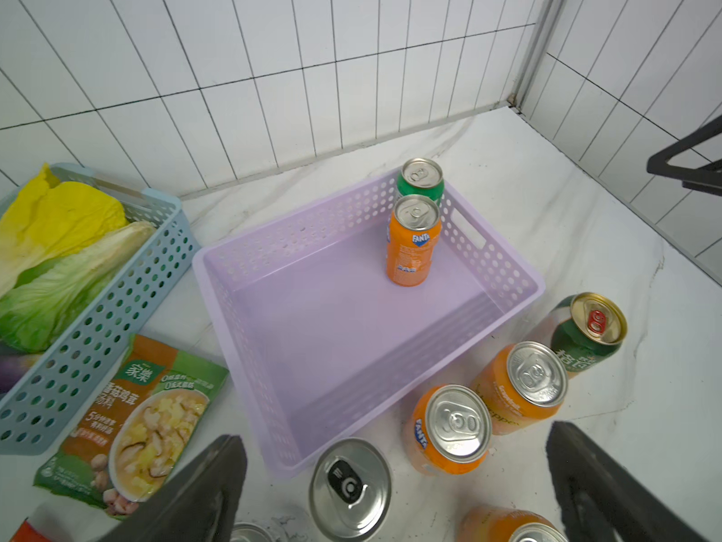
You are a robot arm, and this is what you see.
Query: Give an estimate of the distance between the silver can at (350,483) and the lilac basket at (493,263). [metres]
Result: 0.299 metres or so.
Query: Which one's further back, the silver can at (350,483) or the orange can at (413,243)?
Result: The orange can, I'd say.
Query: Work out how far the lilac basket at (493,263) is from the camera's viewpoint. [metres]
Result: Close to 0.389 metres.
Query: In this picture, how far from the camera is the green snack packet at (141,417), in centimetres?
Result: Somewhere near 33.6 centimetres.
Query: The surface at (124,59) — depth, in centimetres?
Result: It's 39.8 centimetres away.
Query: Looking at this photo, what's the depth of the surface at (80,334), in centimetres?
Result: 32.9 centimetres from the camera.
